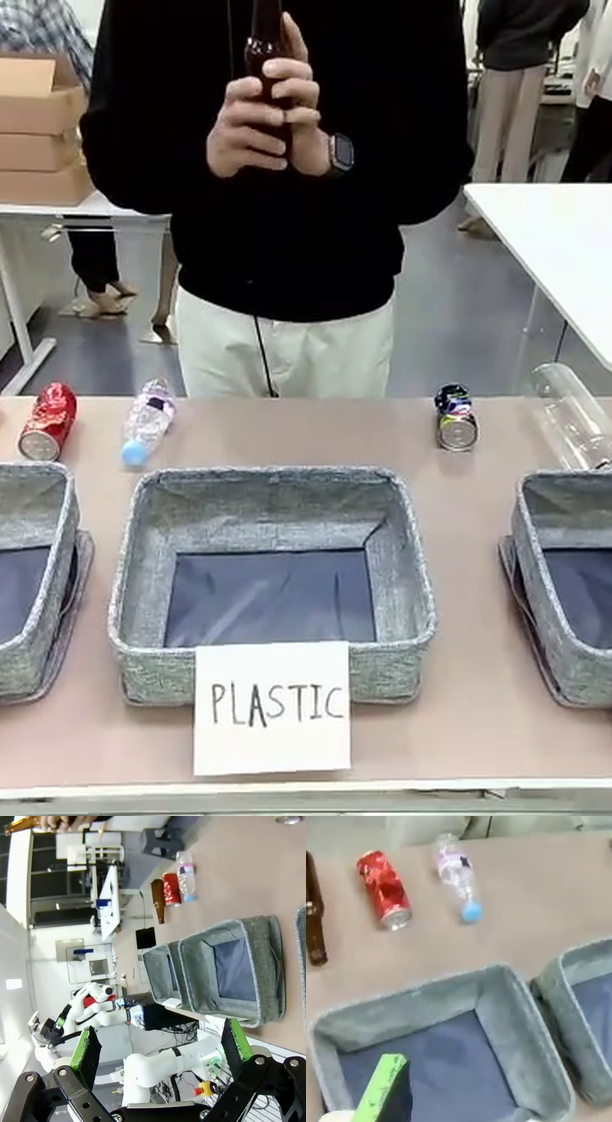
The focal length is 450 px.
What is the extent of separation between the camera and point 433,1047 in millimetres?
649

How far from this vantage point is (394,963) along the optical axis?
72.2 centimetres

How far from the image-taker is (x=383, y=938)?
0.74 meters

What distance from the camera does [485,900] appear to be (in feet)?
2.71

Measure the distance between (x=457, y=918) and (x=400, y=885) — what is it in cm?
11.9

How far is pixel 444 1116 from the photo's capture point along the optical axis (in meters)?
0.61

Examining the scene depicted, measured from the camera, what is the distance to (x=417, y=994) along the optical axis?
1.959 feet

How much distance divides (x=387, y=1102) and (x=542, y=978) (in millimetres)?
615

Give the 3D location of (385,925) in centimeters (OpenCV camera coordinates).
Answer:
(-12.0, -7.0, 73.4)

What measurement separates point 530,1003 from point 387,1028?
204mm

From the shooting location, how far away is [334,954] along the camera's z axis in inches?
27.40

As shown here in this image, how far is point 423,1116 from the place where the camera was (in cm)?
60.1

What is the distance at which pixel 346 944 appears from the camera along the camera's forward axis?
2.350 ft

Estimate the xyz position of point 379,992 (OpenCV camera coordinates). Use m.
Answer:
(-0.121, 0.035, 0.685)

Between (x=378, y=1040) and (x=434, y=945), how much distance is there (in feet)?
0.67

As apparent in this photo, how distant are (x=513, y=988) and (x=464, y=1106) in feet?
0.60

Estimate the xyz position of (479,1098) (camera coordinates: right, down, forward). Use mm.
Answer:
(28, 186, 635)
